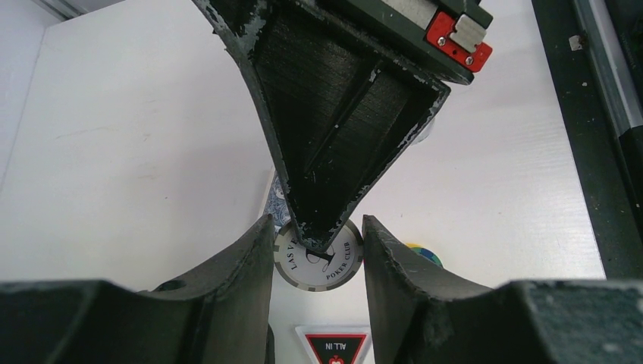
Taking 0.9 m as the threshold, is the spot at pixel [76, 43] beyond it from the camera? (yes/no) No.
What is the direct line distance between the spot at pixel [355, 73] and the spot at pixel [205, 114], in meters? About 0.326 m.
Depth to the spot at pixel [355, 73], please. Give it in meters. About 0.106 m.
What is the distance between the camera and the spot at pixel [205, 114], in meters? About 0.390 m.
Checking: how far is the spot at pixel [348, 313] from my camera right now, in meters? About 0.278 m.
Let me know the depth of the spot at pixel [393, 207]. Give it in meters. About 0.292 m.
